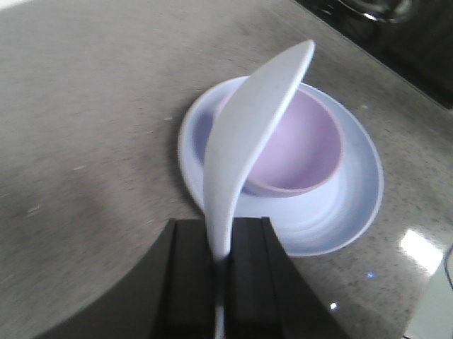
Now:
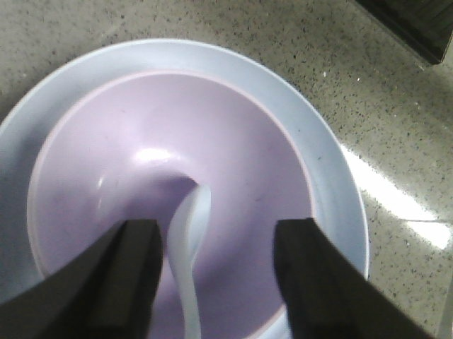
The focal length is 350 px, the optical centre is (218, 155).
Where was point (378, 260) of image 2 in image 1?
[395, 214]
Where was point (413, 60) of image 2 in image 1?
[432, 105]
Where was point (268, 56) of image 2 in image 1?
[328, 94]
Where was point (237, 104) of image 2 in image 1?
[306, 102]
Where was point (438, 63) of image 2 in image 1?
[451, 108]
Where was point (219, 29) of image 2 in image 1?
hidden
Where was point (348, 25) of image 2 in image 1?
[383, 81]
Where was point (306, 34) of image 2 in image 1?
[354, 84]
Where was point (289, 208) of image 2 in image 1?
[330, 150]
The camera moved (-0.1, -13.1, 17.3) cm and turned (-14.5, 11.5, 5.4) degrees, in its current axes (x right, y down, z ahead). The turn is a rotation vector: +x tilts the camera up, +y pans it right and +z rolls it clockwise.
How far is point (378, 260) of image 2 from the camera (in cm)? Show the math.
In image 1: (395, 214)
Lens distortion: small
Corrected for the turn = (395, 214) rotated by (14.5, -11.5, -5.4) degrees = (313, 111)
Disparity in y = 111 - 260 = -149 px
Pixels from centre = 111 - 155 = -44 px
Depth = (focal length · move down - pixels from centre · move ahead) / disparity = (350 · (-13.1) - (-44) · 17.3) / (-149) = (-4585 - (-761.2)) / (-149) = -3823.8 / (-149) = 25.7 cm
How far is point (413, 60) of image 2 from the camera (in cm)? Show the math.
In image 1: (432, 105)
Lens distortion: small
Corrected for the turn = (432, 105) rotated by (14.5, -11.5, -5.4) degrees = (347, 2)
Disparity in x = 347 - 413 = -66 px
Pixels from centre = 347 - 218 = 129 px
Depth = (focal length · move right - pixels from centre · move ahead) / disparity = (350 · (-0.1) - 129 · 17.3) / (-66) = (-35 - 2231.7) / (-66) = -2266.7 / (-66) = 34.3 cm
